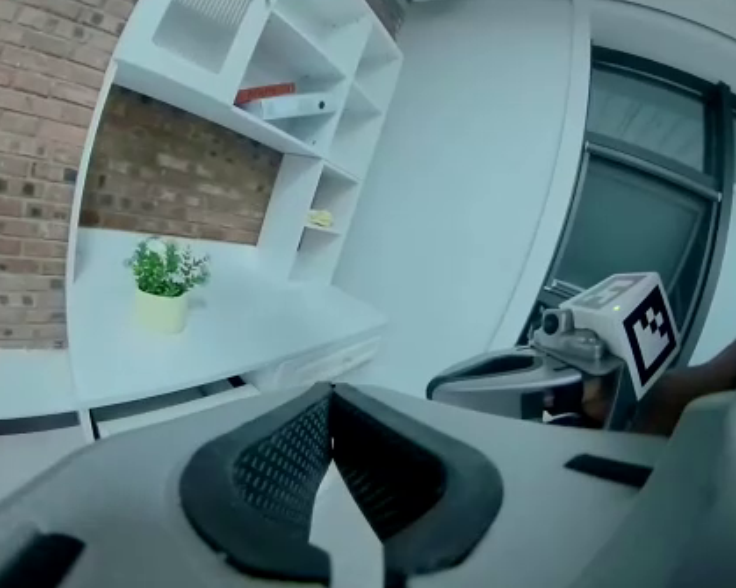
Question: Could you estimate how much farther the surface at (513, 211) is from the camera than the surface at (218, 244)?
Answer: Roughly 0.181 m.

Question: How far from the surface at (225, 30) is the surface at (204, 334)?
Answer: Close to 0.731 m.

Question: What is the distance between the camera and the surface at (225, 30)?
Answer: Roughly 0.387 m.

Question: Distance of the surface at (524, 392) from the lens?
Answer: The depth is 0.164 m.

Question: Are the camera and the surface at (415, 244) separated by more than 3 m?
Answer: Nope

Question: Estimate how far from the lens the surface at (490, 444) is.
Answer: 0.063 m from the camera.

Question: the depth at the surface at (204, 334)?
Answer: The camera is 0.509 m from the surface at (204, 334).

